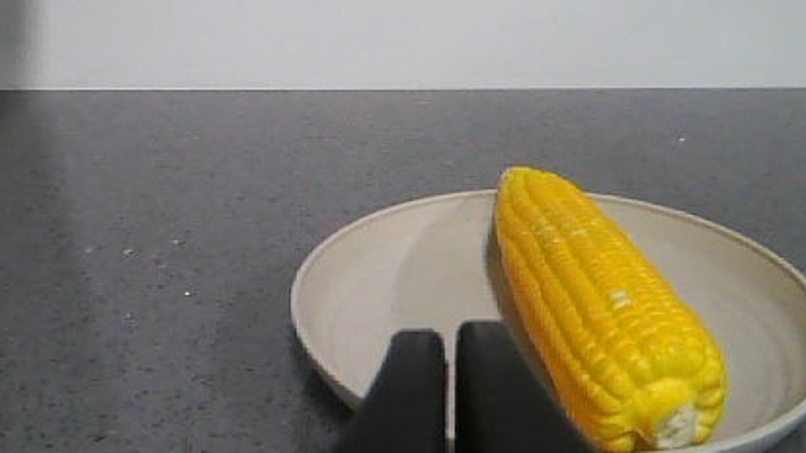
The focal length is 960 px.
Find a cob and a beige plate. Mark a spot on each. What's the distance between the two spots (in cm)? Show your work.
Cob: pixel (629, 354), depth ~ 28.2 cm
Beige plate: pixel (412, 264), depth ~ 40.3 cm
Offset across the image ~ 6.8 cm
Depth offset = 40.3 - 28.2 = 12.1 cm
Total distance = sqrt(offset across the image**2 + depth offset**2) = sqrt(6.8**2 + 12.1**2) = 13.9 cm
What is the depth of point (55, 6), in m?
0.661
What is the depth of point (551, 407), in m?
0.095
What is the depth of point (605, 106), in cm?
65.6
